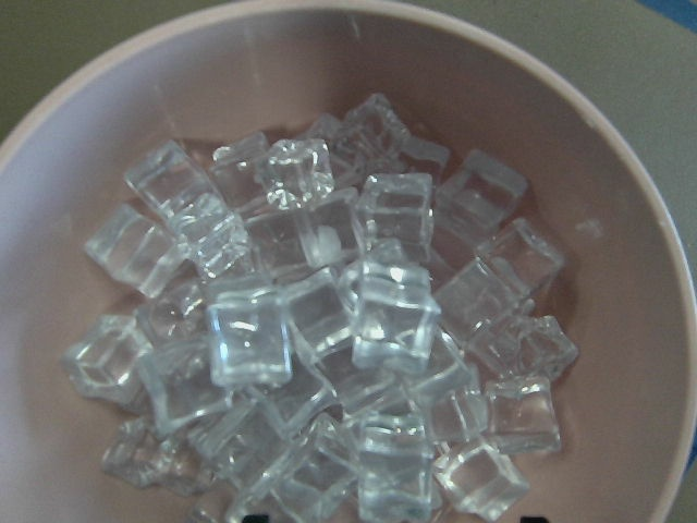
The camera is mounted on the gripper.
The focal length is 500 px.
In the real scene, point (673, 330) and the ice at (327, 316) are separated by 97 mm, point to point.
The depth of the ice at (327, 316) is 157 mm.
The camera is separated from point (252, 495) by 173 mm.
Of point (673, 330) and point (456, 341), the one in front from the camera's view is point (673, 330).
